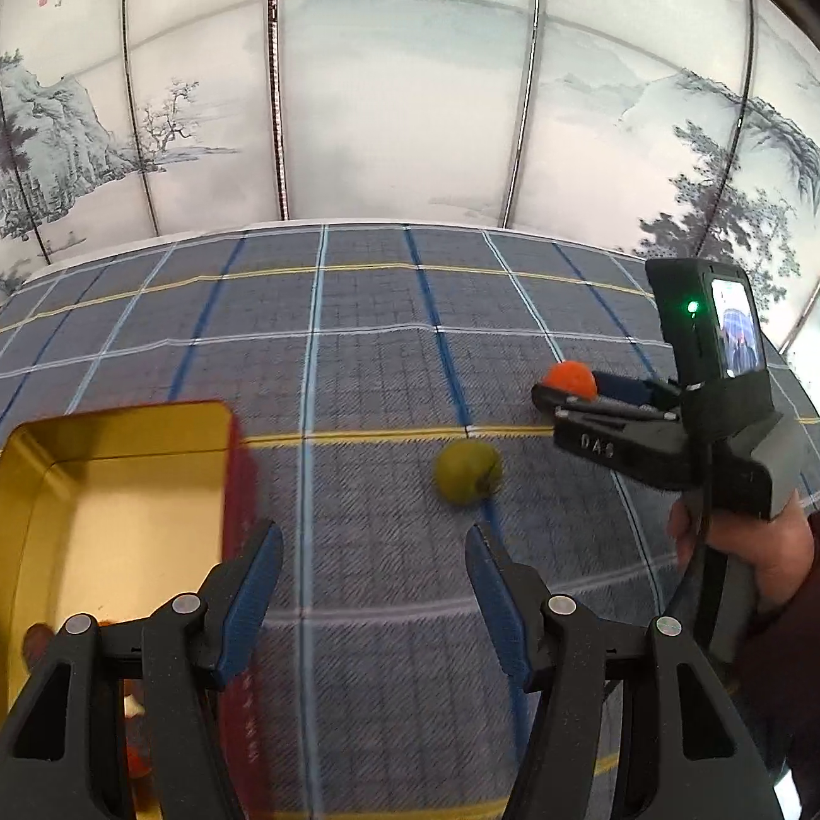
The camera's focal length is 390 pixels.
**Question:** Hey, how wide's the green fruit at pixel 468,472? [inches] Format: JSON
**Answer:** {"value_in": 1.5}

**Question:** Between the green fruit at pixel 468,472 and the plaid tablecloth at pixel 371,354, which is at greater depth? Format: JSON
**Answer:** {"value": "plaid tablecloth"}

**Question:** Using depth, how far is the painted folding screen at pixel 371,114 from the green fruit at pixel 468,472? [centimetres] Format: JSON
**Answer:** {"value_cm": 73.8}

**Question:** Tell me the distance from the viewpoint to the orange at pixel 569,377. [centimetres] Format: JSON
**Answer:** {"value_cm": 24.0}

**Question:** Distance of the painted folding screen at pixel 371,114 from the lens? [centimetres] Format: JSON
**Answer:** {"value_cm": 57.5}

